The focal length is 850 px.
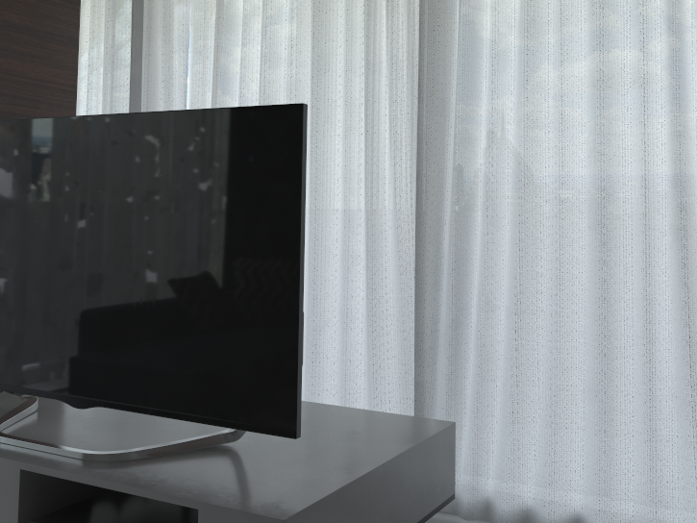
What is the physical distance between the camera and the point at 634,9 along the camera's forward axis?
108 inches

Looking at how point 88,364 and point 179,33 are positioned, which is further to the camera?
point 179,33

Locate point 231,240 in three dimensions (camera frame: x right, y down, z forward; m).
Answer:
(-0.26, -0.05, 1.88)

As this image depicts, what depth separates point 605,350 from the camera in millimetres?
2786

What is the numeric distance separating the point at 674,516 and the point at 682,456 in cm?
19

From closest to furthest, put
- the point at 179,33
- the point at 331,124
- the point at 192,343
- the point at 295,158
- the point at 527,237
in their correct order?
the point at 295,158 < the point at 192,343 < the point at 527,237 < the point at 331,124 < the point at 179,33

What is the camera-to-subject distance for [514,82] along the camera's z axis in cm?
296

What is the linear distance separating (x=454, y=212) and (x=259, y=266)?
1.28 meters

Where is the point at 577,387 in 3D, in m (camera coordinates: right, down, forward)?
(0.76, 0.41, 2.90)

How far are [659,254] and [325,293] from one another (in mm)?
1239

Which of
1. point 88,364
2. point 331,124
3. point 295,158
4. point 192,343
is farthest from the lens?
point 331,124

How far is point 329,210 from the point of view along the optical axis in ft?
10.9

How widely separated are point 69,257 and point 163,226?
31cm

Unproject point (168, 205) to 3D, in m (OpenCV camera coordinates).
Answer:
(-0.42, -0.13, 1.96)

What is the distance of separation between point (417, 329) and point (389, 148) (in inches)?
26.8

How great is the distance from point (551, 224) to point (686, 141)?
509 mm

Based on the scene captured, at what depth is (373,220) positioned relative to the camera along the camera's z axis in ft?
10.5

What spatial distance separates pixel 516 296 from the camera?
9.57 ft

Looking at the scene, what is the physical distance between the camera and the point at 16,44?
2708 millimetres

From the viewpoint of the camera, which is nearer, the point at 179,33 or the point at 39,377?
the point at 39,377

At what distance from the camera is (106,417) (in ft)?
7.63

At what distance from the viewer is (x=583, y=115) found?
2.86 meters

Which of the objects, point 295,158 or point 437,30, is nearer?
point 295,158
